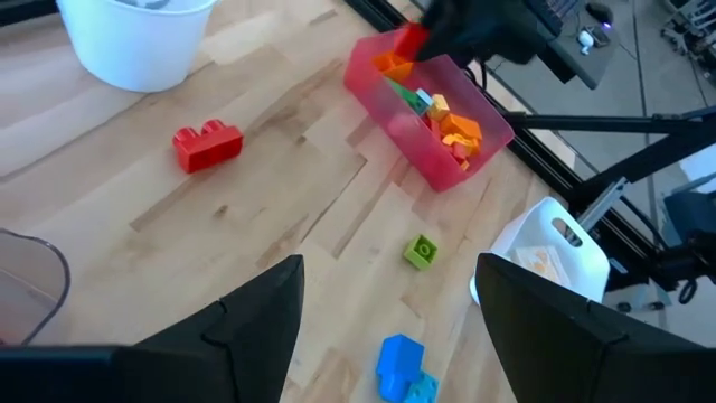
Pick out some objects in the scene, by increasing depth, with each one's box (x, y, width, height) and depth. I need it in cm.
1. clear plastic container: [0, 228, 70, 119]; 27.7 cm
2. white bucket: [57, 0, 161, 92]; 33.4 cm
3. blue toy block: [376, 334, 48, 68]; 35.2 cm
4. green toy block: [404, 235, 33, 36]; 44.5 cm
5. pink plastic bin: [345, 31, 169, 160]; 51.7 cm
6. white plastic basket: [470, 197, 140, 107]; 53.1 cm
7. green toy block: [386, 78, 44, 37]; 57.0 cm
8. orange toy block: [440, 113, 42, 29]; 59.3 cm

